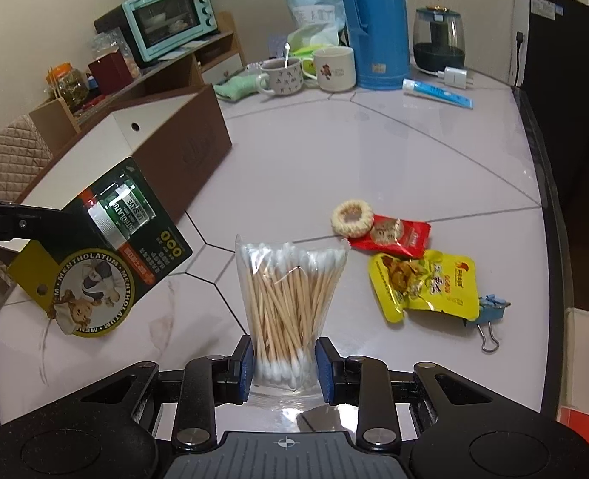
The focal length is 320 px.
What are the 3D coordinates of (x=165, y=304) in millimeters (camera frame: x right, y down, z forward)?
(-139, 68, 316)

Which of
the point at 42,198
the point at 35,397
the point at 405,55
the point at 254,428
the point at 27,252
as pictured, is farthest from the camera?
the point at 405,55

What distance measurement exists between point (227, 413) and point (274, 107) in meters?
0.544

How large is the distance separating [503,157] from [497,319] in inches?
11.09

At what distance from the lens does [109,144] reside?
0.516 m

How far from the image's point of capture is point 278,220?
37.1 cm

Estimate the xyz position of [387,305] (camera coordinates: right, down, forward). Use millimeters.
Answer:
(79, 55, 259)

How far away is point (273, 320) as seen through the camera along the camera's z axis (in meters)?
0.130

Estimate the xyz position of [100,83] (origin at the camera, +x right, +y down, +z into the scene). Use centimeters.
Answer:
(-66.9, -56.6, 86.7)

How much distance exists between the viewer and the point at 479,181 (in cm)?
36.9

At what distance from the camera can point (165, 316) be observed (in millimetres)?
306

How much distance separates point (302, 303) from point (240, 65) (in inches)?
60.83

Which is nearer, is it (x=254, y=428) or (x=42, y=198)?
(x=254, y=428)

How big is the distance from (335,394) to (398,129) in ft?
1.541

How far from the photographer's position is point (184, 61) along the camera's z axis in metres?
1.124

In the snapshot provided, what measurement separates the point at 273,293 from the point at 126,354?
9.41 inches

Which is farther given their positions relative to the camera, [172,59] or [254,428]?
[172,59]

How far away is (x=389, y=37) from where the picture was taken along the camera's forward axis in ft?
1.650

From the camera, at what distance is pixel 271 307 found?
0.132 meters

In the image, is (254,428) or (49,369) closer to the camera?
(254,428)

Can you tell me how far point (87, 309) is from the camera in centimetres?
17.7

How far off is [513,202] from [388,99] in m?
0.323

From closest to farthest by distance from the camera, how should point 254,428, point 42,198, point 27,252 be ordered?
point 27,252, point 254,428, point 42,198
